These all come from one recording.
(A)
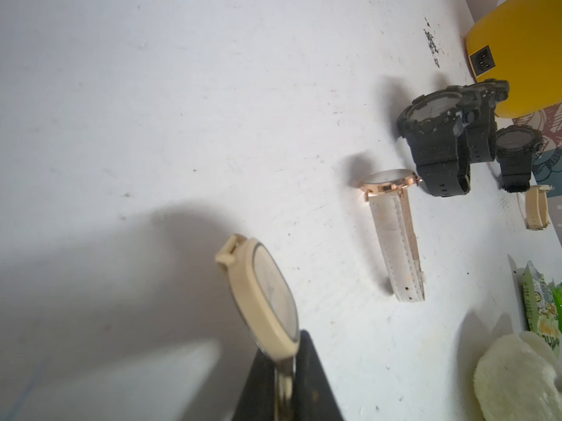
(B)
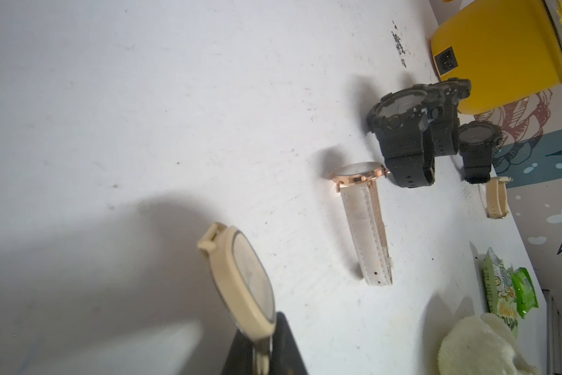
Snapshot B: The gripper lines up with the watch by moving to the right.
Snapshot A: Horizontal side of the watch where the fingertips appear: left
